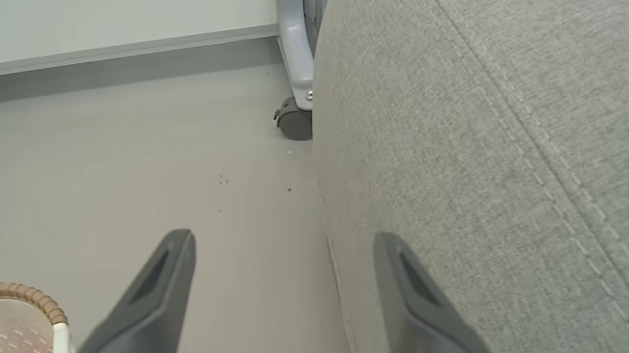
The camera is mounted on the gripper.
Input: Can you see whether point (342, 59) or point (550, 95) is farther from the camera?
A. point (342, 59) B. point (550, 95)
Output: A
Input: Quick check: how far is point (151, 199) from point (342, 59)?
A. 18 centimeters B. 160 centimeters C. 77 centimeters D. 37 centimeters
Output: D
Input: Compute the depth of point (74, 165) in camera coordinates.
A. 87 centimeters B. 43 centimeters C. 61 centimeters D. 30 centimeters
Output: C
Input: ok so point (505, 269) and point (151, 199), which one is further away from the camera in this shot
A. point (505, 269) B. point (151, 199)
Output: B
